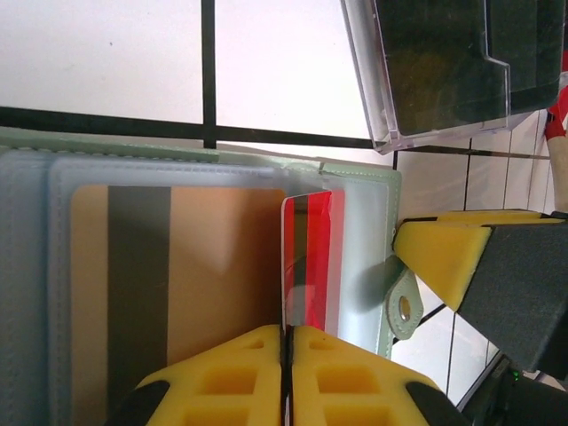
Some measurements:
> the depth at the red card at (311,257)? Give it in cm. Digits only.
11.1
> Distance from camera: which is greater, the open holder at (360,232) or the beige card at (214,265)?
open holder
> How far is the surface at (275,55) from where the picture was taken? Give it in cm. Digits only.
10.5
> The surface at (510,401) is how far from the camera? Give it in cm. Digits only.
33.2
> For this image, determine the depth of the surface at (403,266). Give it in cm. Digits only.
17.4
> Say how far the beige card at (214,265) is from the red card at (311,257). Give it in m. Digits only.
0.035
